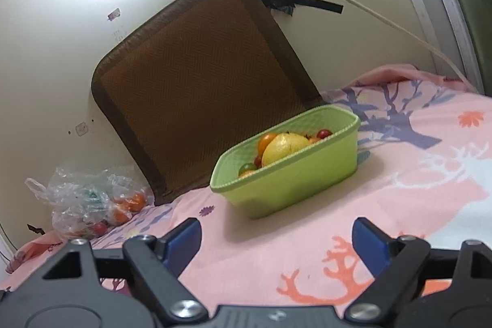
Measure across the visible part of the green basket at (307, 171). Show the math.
Real size ≈ 14.4 cm
Edges: (221, 194), (357, 130)
Size in pixels = √((357 - 221)² + (194 - 130)²) = 150 px
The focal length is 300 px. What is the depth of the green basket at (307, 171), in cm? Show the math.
Depth = focal length × real size / size in pixels = 300 × 14.4 / 150 = 28.8 cm
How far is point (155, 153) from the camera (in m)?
0.566
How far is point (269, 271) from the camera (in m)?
0.221
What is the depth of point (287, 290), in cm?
19.5
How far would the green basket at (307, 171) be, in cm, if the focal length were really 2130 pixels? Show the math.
Depth = focal length × real size / size in pixels = 2130 × 14.4 / 150 = 204.5 cm
